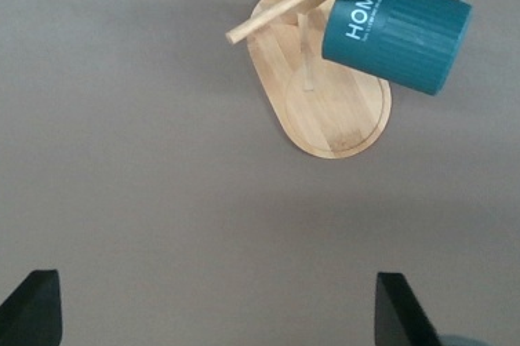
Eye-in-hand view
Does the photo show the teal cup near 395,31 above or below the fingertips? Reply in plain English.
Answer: In the photo, the teal cup near 395,31 is above the fingertips.
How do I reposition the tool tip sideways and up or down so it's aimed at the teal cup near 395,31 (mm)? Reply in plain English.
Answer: To point right at the teal cup near 395,31, I need to shift 116 mm to the right and 94 mm up.
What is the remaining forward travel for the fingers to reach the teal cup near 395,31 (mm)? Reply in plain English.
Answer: The remaining forward travel before the fingers are even with the teal cup near 395,31 is 240 mm.
